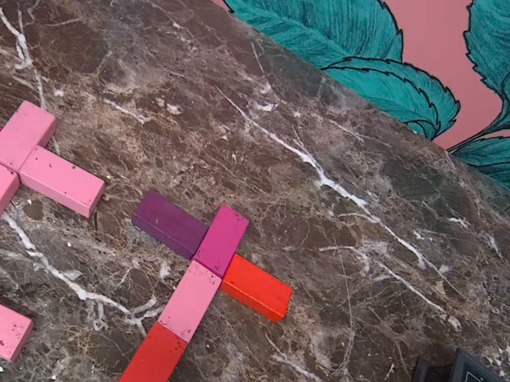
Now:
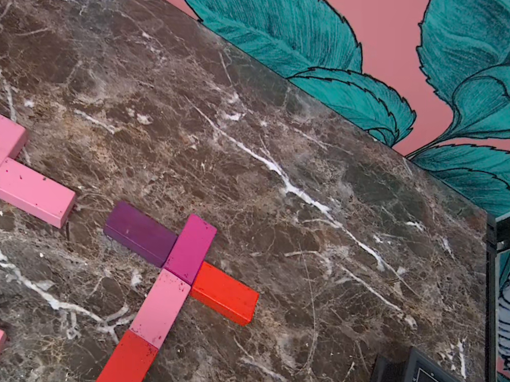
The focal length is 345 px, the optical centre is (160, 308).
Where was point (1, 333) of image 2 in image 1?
[28, 322]
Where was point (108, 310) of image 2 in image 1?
[135, 302]
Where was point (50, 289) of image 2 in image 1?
[77, 279]
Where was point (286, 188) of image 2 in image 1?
[321, 180]
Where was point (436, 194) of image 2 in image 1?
[481, 189]
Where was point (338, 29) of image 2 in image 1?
[377, 16]
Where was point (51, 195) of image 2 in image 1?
[80, 184]
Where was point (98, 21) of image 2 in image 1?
[129, 11]
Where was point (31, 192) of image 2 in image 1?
[61, 180]
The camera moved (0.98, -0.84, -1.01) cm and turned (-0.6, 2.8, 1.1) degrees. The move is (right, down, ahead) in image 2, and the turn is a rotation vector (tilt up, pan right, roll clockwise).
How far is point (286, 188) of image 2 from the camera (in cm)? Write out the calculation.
Same point in image 1: (321, 180)
Lens distortion: small, but non-square pixels can throw off triangulation
Estimated depth ≈ 38.2 cm
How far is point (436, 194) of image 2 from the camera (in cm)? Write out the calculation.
Same point in image 1: (481, 189)
Lens distortion: small, but non-square pixels can throw off triangulation
Estimated depth ≈ 45.6 cm
